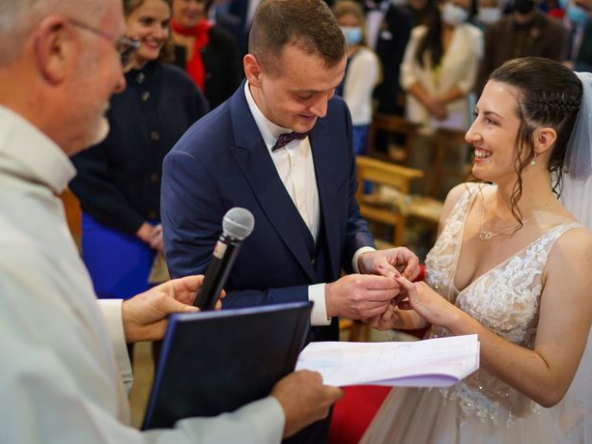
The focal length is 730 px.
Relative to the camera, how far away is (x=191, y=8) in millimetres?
4691

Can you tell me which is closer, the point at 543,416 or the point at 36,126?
the point at 36,126

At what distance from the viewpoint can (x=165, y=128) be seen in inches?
134

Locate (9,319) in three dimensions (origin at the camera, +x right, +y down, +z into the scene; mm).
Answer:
(-427, 146, 1077)

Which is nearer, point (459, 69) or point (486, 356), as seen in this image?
point (486, 356)

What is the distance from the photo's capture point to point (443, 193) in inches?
244

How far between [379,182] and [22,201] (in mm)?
4685

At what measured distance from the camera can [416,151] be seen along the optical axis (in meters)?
6.43

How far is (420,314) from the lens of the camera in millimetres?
2089

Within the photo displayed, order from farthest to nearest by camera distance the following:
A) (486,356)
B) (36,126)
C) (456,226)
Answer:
(456,226) > (486,356) > (36,126)

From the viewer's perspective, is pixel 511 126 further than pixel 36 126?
Yes

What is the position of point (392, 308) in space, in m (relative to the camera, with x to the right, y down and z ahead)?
(0.29, 0.26, 2.18)

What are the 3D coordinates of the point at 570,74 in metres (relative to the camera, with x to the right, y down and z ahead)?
(0.82, -0.44, 2.18)

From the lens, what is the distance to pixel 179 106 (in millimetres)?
3500

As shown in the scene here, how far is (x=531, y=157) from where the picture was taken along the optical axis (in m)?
2.19

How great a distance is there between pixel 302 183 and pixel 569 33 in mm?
5105

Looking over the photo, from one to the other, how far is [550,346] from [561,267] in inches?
9.0

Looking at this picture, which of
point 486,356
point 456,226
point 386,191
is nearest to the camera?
point 486,356

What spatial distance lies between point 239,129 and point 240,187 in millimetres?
181

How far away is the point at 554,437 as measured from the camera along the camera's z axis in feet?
7.51

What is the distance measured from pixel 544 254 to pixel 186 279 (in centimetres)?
104

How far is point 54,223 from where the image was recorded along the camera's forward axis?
47.1 inches

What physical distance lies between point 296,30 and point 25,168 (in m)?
1.09
